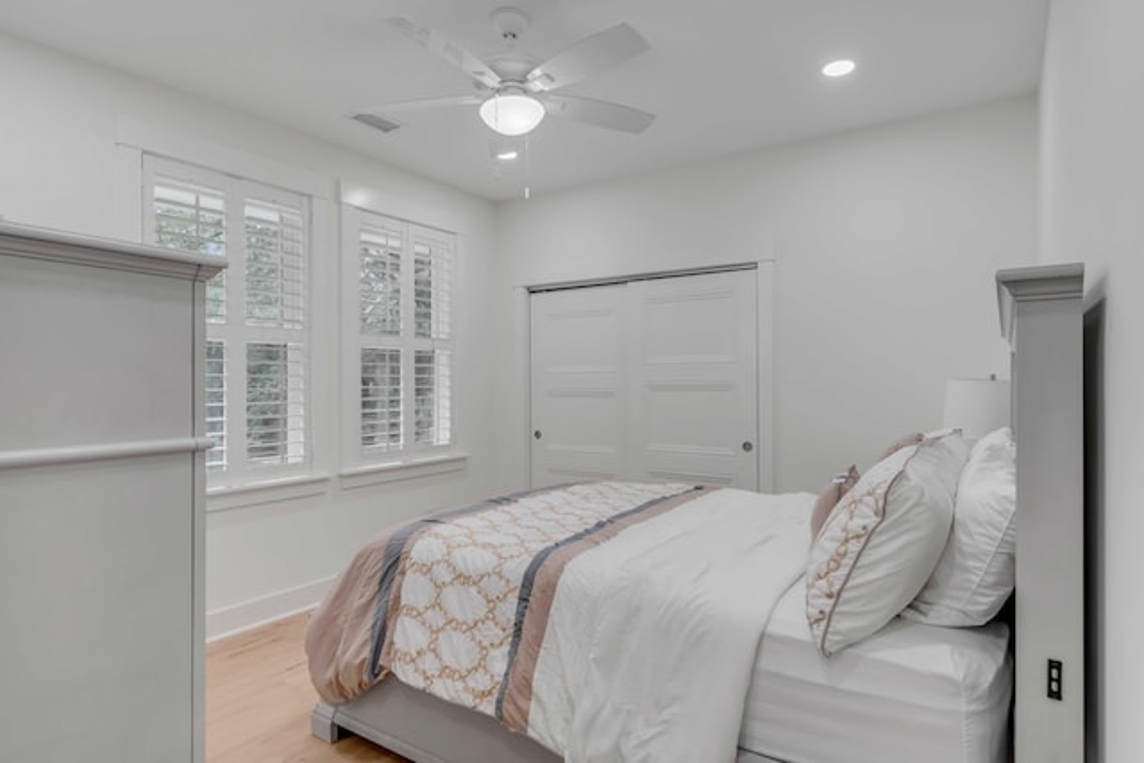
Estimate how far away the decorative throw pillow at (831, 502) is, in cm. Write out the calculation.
Endpoints: (856, 466), (810, 529)
Real size ≈ 22.6 cm
Apparent size = sqrt((856 - 810)^2 + (529 - 466)^2) = 78 px
Focal length ≈ 650 px
Depth = focal length * real size / apparent size = 650 * 22.6 / 78 = 188.3 cm
